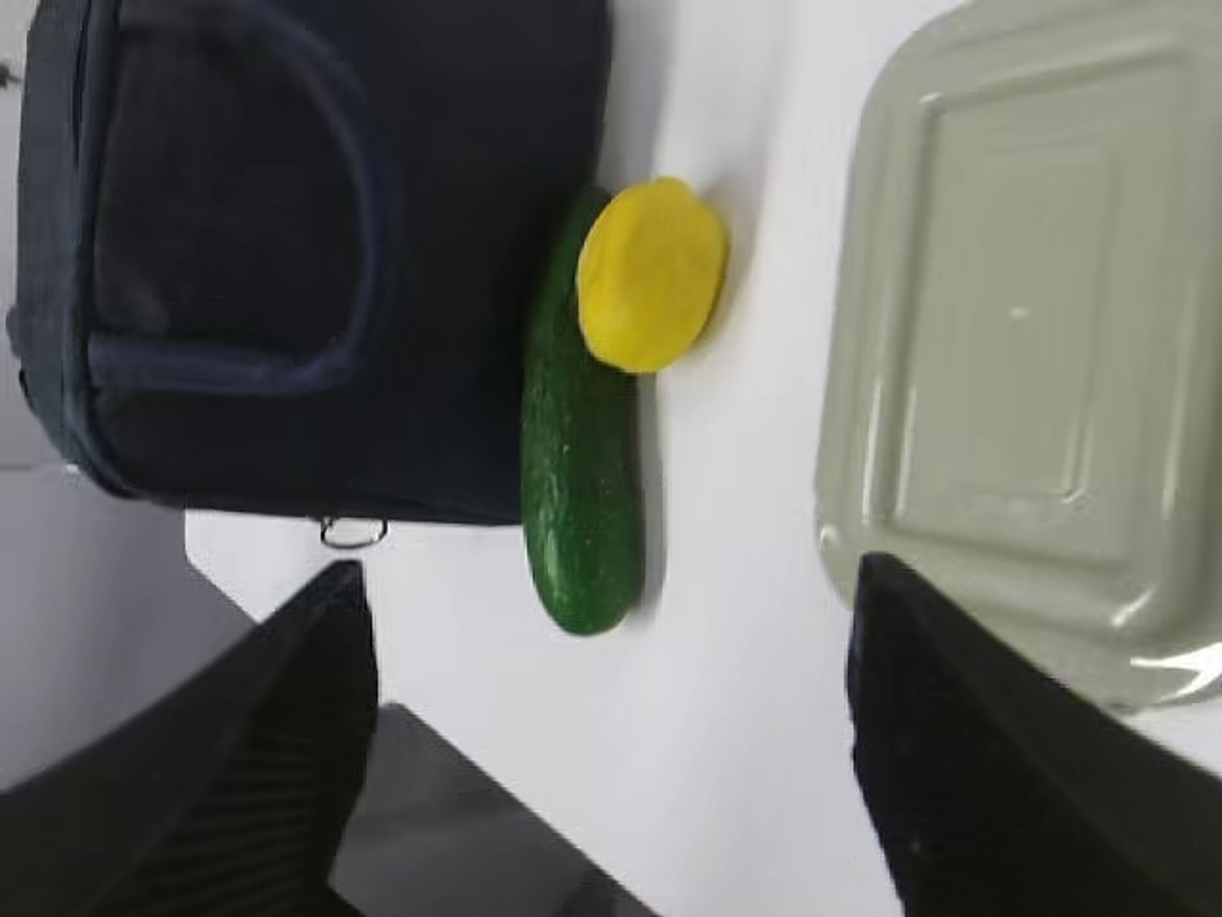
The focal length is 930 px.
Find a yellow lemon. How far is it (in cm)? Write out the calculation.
Pixel: (652, 272)
Edge pixels: (611, 365), (687, 188)
Apparent size = √((687 − 611)² + (365 − 188)²) = 193 px
True size ≈ 7.1 cm
Depth = focal length × true size ÷ apparent size = 930 × 7.1 ÷ 193 = 34.2 cm
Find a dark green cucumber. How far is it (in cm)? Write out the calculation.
Pixel: (583, 526)
Edge pixels: (566, 221), (588, 635)
Apparent size = √((588 − 566)² + (635 − 221)²) = 415 px
True size ≈ 16.7 cm
Depth = focal length × true size ÷ apparent size = 930 × 16.7 ÷ 415 = 37.4 cm
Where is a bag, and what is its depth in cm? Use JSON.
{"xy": [294, 201], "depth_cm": 31.9}
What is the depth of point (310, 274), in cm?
32.4
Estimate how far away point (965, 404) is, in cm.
21.5
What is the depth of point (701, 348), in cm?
36.2
